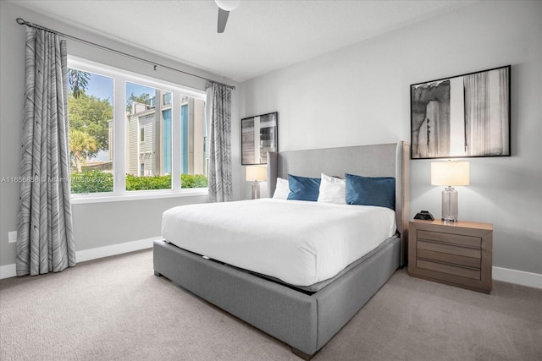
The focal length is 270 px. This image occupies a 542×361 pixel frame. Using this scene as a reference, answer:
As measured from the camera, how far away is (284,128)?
4.48 m

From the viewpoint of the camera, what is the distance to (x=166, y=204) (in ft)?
13.6

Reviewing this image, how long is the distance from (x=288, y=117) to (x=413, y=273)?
2873 millimetres

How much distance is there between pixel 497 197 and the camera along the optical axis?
2643 millimetres

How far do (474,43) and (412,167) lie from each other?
140 centimetres

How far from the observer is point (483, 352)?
1.57 meters

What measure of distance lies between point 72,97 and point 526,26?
16.3 feet

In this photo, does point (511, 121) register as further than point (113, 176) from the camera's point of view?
No

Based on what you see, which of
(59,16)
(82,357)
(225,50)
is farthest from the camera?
(225,50)

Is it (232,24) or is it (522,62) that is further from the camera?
(232,24)

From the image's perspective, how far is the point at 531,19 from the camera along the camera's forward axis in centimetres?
248

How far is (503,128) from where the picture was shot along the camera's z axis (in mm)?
2568

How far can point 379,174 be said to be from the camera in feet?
10.8

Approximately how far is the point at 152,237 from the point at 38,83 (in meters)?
2.31

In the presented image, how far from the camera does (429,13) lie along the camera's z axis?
295cm

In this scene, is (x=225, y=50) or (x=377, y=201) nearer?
(x=377, y=201)

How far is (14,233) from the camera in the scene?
284 centimetres

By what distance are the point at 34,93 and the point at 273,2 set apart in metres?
2.71

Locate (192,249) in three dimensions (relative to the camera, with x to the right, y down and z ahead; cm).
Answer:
(-67, 59, 227)

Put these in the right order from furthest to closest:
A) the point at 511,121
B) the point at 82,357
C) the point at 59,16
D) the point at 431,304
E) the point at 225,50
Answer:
the point at 225,50 → the point at 59,16 → the point at 511,121 → the point at 431,304 → the point at 82,357

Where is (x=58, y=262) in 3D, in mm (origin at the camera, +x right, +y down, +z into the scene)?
(-2326, 897, 2922)

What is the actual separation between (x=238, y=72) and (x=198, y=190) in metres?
2.19

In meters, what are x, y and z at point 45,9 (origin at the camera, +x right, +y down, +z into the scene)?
(-2.44, -1.85, 2.90)
